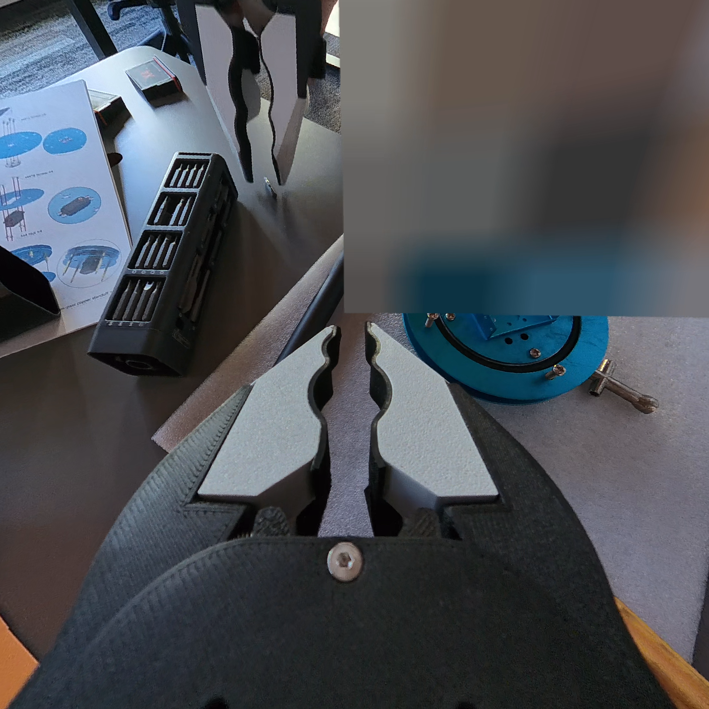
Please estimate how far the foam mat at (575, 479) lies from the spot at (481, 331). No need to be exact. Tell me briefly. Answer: 97 mm or so.
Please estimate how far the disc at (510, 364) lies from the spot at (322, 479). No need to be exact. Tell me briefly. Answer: 134 mm or so.
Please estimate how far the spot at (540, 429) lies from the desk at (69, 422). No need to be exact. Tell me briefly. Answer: 287 mm or so.
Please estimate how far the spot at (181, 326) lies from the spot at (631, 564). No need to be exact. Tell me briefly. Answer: 279 mm or so.
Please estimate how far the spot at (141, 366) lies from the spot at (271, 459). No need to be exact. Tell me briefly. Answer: 155 mm or so.
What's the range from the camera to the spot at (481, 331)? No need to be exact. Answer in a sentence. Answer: It's roughly 173 mm from the lens.
